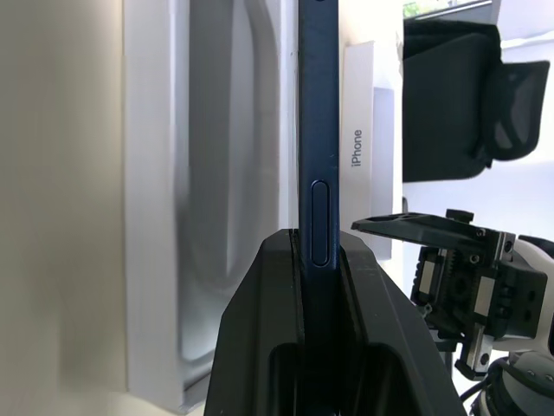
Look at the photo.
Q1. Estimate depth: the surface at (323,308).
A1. around 2.7 inches

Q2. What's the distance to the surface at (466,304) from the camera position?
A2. around 7.3 inches

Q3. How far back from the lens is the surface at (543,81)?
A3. around 35.3 inches

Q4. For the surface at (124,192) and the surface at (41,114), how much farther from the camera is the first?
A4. around 0.9 inches

